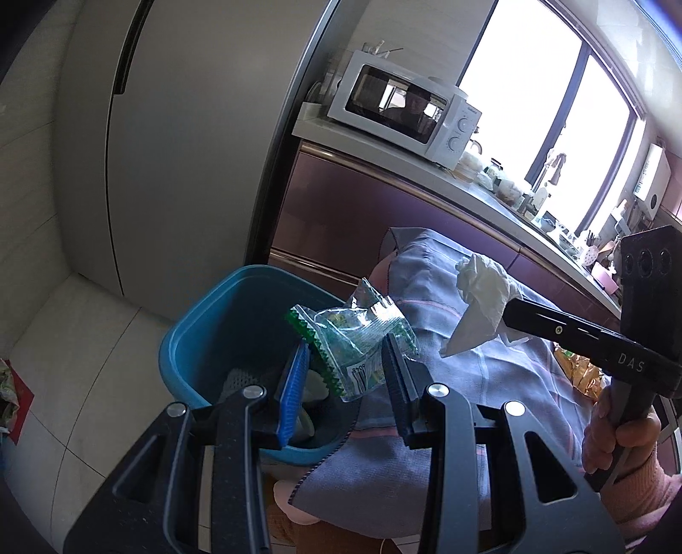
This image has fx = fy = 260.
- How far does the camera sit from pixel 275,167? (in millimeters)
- The camera is 582 mm from pixel 275,167.
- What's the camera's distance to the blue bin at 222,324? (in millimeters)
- Looks like 292 mm.
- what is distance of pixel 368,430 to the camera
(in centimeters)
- About 17.0 cm.
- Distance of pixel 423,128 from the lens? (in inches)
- Roughly 27.3 in from the viewpoint.
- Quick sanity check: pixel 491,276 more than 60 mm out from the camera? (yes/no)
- yes
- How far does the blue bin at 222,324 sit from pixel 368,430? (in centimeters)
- Best guess: 21.3 cm.
